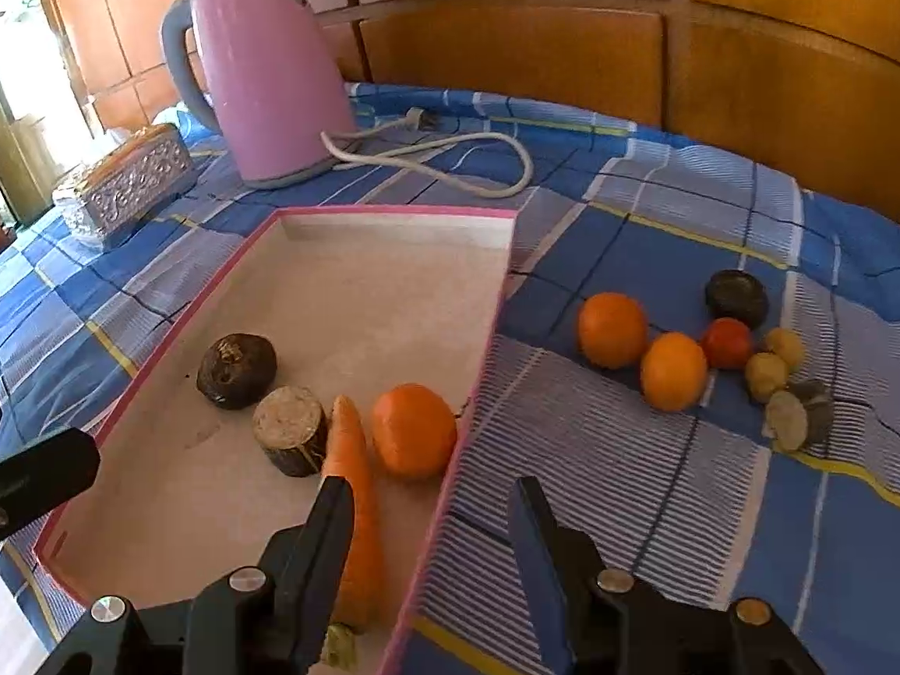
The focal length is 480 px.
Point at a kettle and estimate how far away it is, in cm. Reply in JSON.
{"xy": [273, 79], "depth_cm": 39.3}
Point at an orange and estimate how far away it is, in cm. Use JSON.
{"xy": [411, 420], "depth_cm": 19.1}
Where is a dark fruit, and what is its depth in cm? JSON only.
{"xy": [238, 367], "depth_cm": 24.2}
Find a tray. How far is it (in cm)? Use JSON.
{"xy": [368, 300], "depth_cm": 30.0}
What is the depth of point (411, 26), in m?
0.469
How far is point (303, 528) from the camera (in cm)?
9.6
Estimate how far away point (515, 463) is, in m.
0.212
